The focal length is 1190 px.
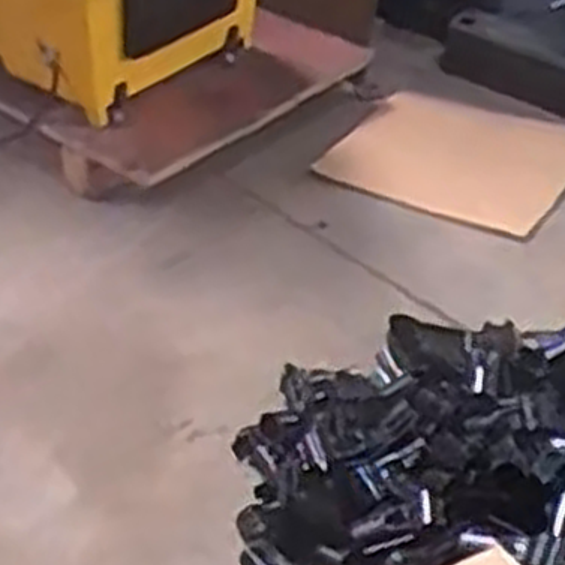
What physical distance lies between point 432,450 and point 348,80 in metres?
0.727

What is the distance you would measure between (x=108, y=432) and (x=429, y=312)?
1.153 ft

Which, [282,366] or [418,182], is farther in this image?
[418,182]

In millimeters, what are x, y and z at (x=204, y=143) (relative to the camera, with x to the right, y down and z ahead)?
(-97, -174, 1482)

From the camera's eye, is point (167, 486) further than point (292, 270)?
No

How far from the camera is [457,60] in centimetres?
167.4

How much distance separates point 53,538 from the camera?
3.497 ft

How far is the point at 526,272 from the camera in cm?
132.9

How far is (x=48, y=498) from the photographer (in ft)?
3.608

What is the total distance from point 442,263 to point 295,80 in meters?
0.374

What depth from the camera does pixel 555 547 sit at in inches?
36.61

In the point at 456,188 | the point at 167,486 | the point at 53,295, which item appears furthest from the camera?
the point at 456,188

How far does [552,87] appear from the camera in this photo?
1616 millimetres

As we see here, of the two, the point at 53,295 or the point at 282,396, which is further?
the point at 53,295

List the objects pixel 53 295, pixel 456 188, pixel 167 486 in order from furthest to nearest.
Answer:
1. pixel 456 188
2. pixel 53 295
3. pixel 167 486

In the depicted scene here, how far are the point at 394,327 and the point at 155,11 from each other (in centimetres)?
52.4

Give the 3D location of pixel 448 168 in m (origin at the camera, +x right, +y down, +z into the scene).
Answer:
(0.212, -0.145, 1.513)

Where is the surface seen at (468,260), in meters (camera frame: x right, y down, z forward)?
(0.209, -0.026, 1.342)

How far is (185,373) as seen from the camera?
1227mm

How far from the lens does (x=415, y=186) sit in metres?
1.490

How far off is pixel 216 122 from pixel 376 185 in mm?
217

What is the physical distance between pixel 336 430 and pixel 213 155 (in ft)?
1.704

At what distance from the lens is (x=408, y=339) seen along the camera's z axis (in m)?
1.220
